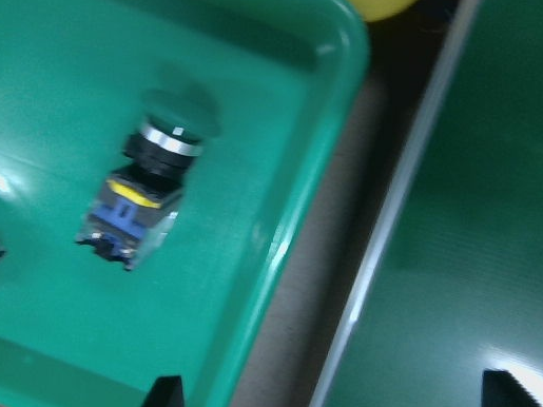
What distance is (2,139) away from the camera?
0.26 metres

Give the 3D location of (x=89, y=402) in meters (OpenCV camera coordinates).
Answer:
(-0.100, 0.109, 0.271)

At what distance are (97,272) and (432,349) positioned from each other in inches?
6.95

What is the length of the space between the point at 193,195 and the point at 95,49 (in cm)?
8.4

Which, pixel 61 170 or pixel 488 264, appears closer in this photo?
pixel 488 264

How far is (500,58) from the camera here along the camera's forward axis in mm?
163

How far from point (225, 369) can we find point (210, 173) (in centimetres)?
9.9

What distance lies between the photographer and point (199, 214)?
25.4 centimetres

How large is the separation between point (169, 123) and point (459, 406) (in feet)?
0.55

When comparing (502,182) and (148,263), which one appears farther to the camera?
(148,263)

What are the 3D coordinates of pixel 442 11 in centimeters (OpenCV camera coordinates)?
(7.8, -8.8, 22.1)

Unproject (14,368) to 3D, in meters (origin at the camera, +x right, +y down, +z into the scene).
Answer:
(-0.141, 0.091, 0.274)

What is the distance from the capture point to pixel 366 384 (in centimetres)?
19.3

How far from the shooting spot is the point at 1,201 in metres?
0.26

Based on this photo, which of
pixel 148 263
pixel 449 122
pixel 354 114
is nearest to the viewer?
pixel 449 122

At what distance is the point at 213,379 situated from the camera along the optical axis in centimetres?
25.5

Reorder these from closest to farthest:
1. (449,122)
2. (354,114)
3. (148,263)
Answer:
(449,122), (354,114), (148,263)

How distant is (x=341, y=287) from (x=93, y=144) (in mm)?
147

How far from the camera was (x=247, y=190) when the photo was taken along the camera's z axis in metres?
0.25

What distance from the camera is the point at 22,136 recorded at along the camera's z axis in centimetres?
25.5

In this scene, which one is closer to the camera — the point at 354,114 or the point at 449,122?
the point at 449,122

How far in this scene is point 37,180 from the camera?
0.26 m

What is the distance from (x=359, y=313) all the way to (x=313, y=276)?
0.239ft
